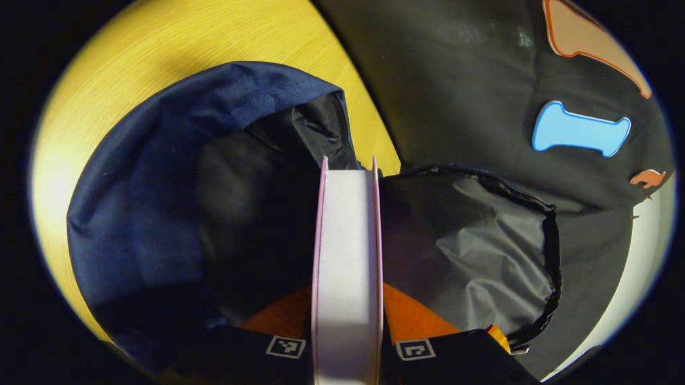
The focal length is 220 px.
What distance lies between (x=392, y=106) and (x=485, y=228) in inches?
14.11

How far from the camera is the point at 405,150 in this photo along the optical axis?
1.877 ft

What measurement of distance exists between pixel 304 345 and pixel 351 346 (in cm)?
3.1

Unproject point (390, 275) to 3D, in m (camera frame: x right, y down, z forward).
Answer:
(0.042, 0.086, 0.181)

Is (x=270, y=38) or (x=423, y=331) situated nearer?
(x=423, y=331)

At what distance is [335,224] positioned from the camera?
0.118 meters

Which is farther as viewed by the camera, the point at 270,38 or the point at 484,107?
the point at 484,107

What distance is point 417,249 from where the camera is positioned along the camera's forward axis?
177 mm

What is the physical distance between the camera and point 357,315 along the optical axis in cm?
9.1

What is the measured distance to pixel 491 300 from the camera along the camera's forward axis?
133 mm

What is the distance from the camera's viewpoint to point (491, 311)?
0.129m

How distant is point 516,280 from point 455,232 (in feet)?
0.282

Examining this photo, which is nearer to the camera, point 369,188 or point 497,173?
point 369,188

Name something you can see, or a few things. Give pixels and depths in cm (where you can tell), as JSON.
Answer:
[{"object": "yellow wooden table", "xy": [203, 19]}, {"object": "book", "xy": [347, 284], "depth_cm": 10.0}]

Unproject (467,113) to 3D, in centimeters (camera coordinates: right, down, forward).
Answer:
(24.9, -18.2, 35.9)

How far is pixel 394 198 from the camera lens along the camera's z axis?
22.0 centimetres

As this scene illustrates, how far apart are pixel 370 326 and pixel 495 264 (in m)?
0.135

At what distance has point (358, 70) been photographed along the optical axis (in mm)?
353
